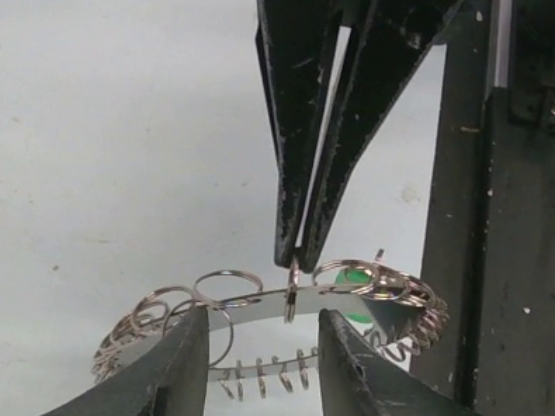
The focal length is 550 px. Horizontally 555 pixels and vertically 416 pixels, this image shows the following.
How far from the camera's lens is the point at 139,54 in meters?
0.466

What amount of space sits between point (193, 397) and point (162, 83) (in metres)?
0.372

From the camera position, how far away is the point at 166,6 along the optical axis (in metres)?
0.492

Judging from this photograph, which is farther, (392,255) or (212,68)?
(212,68)

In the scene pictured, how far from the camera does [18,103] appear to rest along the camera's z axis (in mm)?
440

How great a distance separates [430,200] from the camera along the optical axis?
423mm

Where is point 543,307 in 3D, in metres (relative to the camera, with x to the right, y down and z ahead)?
(0.182, 0.068, 0.373)

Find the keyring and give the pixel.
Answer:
[403, 293]

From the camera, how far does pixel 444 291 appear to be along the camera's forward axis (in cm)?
38.5

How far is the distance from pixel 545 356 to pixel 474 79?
0.240 metres

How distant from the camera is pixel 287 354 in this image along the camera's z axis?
0.354 m

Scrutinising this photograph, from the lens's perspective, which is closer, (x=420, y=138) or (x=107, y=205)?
(x=107, y=205)

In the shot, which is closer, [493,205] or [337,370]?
[337,370]

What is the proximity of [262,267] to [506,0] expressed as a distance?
1.071ft

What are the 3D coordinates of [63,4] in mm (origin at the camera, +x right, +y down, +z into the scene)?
(-187, -176, 490)

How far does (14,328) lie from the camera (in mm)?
356

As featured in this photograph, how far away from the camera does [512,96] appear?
44.4 cm

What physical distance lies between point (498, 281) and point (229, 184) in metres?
0.204
